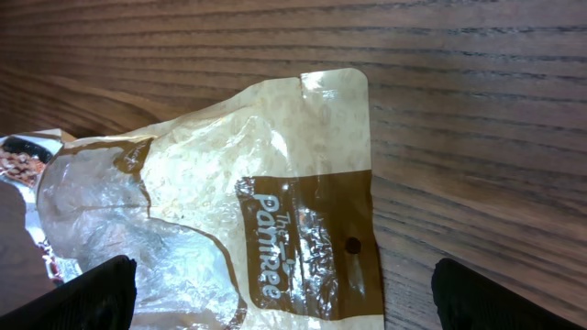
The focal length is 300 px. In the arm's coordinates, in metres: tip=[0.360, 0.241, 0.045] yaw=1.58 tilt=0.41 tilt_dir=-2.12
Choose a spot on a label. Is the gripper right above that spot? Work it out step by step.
Label: pixel (315, 276)
Where the gripper would land: (324, 222)
Error right in the picture ≈ -0.003 m
Error up in the picture ≈ -0.027 m
Picture right, in the arm's axes = (cos(yaw), sin(yaw)) = (cos(1.58), sin(1.58)) = (-0.009, 1.000)
Picture up, in the arm's axes = (-sin(yaw), cos(yaw)) = (-1.000, -0.009)
Move = error right × picture right + error up × picture up = -0.003 × (-0.009, 1.000) + (-0.027) × (-1.000, -0.009) = (0.027, -0.003) m
Target = tip + move = (0.360, 0.241) + (0.027, -0.003) = (0.387, 0.238) m
Length of the move = √(0.027² + (-0.003)²) = 0.027 m
Lined up (within 0.02 m)? 0.027 ≥ 0.02, so no
